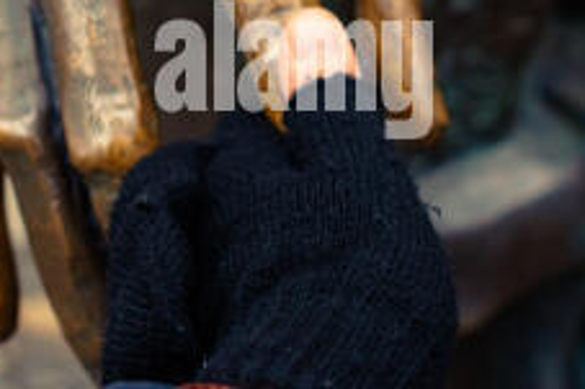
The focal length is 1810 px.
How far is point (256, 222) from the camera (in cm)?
49.7
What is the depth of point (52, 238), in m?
0.533
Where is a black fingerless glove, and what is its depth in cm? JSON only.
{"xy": [287, 276], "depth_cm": 48.4}
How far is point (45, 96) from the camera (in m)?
0.537
